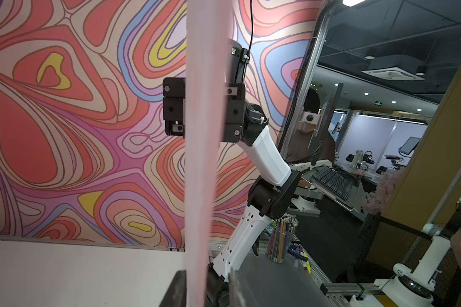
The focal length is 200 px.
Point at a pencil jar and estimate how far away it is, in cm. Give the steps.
Location: (282, 232)
Endpoints: (272, 260), (289, 214)
Size in pixels = √((289 − 272)² + (260 − 214)²) = 49 px
True size ≈ 20.3 cm
Distance = focal length × true size / size in pixels = 200 × 20.3 / 49 = 82.9 cm
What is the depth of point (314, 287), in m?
0.752
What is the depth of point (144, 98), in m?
0.647
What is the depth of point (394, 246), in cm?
117.6
